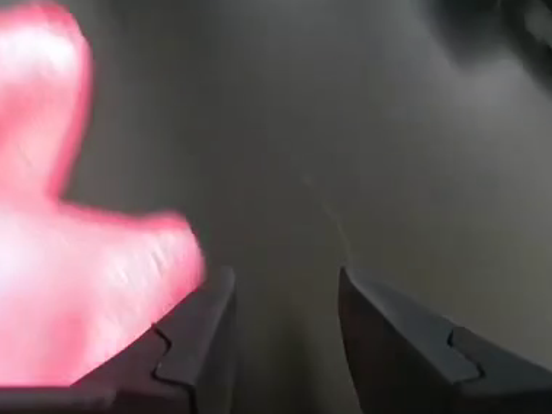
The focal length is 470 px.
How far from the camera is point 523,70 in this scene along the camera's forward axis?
196 mm

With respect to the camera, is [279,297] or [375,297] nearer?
[375,297]

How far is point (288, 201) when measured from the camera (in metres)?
0.15

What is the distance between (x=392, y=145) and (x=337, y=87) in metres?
0.03

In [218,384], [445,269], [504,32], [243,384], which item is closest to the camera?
[218,384]

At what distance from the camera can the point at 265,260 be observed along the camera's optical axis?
0.14m

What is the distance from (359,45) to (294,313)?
11.0 centimetres

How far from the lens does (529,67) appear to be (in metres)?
0.20

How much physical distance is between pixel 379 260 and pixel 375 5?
4.42 inches

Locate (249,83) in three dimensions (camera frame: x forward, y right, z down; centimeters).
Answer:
(16.9, -1.0, -4.4)

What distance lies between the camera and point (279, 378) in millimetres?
129

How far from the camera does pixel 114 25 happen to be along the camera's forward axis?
170 millimetres

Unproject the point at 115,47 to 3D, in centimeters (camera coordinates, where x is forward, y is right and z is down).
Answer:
(16.6, -5.8, -5.8)

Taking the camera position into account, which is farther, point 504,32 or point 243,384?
point 504,32

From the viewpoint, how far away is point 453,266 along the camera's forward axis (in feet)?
0.50

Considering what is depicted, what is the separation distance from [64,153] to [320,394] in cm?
10.5

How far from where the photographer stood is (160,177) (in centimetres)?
14.8

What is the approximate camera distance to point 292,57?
178 millimetres

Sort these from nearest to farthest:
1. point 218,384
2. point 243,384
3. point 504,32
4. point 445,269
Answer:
point 218,384, point 243,384, point 445,269, point 504,32

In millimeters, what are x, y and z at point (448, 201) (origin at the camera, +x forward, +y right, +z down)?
(163, 58, -2)

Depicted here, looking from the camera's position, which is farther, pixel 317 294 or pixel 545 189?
pixel 545 189

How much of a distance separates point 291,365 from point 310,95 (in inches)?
3.71

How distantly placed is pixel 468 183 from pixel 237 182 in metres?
0.08
